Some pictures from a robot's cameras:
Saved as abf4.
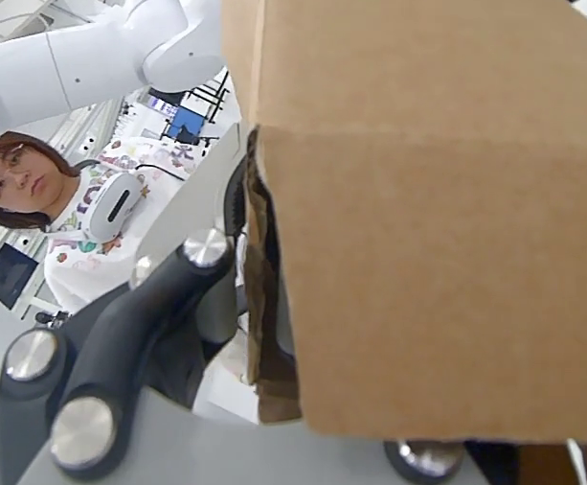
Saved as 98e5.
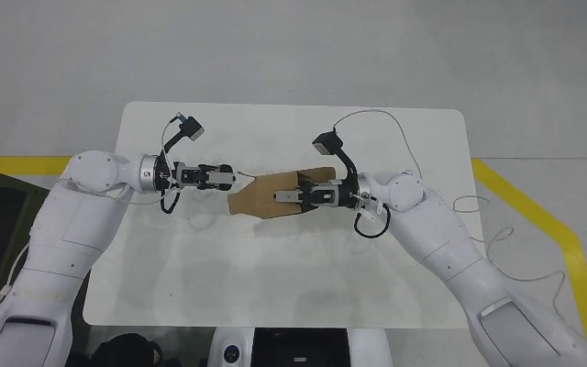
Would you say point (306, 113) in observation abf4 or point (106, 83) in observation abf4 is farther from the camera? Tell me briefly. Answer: The more distant is point (106, 83) in observation abf4.
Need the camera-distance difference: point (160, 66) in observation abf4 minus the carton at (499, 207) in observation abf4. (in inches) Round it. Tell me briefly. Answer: Depth difference is 15 inches.
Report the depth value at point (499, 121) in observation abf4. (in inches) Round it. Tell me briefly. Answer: Somewhere near 3 inches.
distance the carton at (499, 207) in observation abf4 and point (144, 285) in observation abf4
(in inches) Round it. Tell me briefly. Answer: About 2 inches apart.
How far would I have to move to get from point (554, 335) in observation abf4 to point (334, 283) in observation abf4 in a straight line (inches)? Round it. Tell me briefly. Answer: I'd say 1 inch.
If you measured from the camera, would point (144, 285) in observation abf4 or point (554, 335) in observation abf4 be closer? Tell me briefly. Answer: Should be point (554, 335) in observation abf4.
